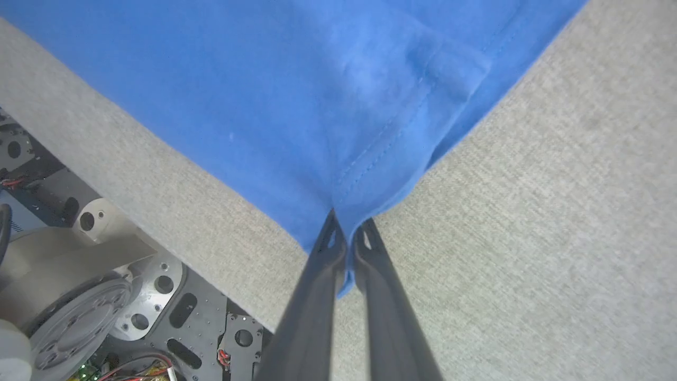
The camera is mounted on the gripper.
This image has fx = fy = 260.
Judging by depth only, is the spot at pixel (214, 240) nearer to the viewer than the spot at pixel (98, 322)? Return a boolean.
True
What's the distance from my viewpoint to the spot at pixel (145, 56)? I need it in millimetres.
112 millimetres.
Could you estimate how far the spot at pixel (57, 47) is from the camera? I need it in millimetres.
117 millimetres.
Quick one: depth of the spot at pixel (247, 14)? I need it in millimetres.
101 millimetres.
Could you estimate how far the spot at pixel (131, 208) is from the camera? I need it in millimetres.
143 millimetres.
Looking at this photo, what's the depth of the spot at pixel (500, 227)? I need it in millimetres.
106 millimetres.
